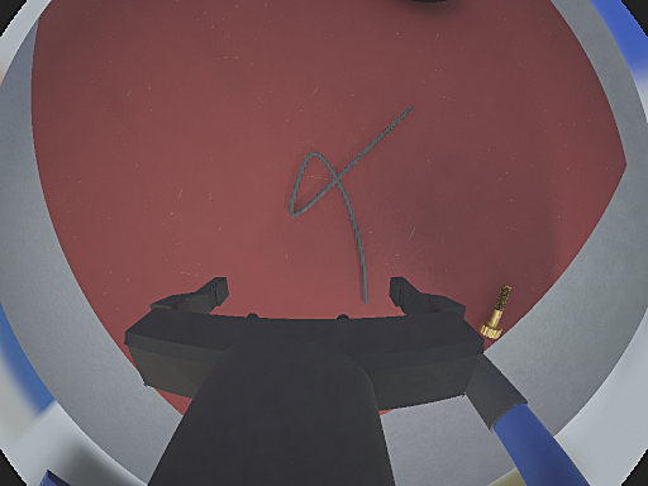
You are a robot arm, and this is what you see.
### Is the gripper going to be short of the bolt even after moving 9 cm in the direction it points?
No

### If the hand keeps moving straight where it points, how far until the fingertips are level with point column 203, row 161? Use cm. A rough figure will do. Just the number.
8

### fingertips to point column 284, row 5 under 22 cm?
No

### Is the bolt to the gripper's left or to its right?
right

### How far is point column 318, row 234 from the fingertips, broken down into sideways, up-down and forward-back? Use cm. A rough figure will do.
1 to the right, 2 up, 8 forward

